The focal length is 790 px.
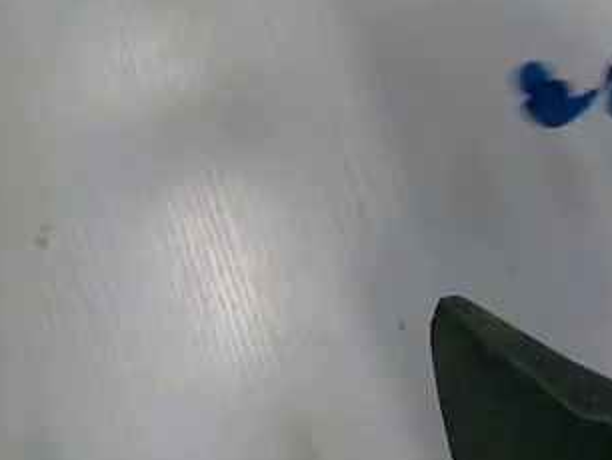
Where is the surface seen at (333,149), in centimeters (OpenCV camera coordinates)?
(1.1, -3.3, 32.5)

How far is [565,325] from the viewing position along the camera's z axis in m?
0.318

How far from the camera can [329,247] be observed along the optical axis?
0.314 meters

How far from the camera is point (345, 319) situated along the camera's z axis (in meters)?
0.308

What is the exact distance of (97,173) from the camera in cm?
31.0

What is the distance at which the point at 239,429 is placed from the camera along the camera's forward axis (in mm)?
293

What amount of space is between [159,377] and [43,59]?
0.141 m

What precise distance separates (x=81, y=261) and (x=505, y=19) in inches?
8.21

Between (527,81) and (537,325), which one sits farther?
(527,81)

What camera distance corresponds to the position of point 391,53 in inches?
13.33

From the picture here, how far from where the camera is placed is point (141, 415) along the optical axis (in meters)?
0.290

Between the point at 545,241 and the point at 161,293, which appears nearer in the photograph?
the point at 161,293

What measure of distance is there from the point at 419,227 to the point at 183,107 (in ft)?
0.354

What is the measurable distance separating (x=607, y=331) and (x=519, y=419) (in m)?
0.229

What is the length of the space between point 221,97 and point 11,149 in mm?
88

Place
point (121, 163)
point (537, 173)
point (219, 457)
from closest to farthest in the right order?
point (219, 457), point (121, 163), point (537, 173)

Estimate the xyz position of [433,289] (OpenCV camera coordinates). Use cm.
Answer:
(4.9, 2.3, 31.5)

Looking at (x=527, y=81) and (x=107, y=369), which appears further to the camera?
(x=527, y=81)

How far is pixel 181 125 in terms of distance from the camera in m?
0.319

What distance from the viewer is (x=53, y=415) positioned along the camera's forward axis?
286mm

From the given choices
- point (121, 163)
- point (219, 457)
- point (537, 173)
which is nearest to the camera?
point (219, 457)

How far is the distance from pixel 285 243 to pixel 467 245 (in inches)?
2.87

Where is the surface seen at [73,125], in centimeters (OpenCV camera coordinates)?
(-9.5, -4.3, 31.4)
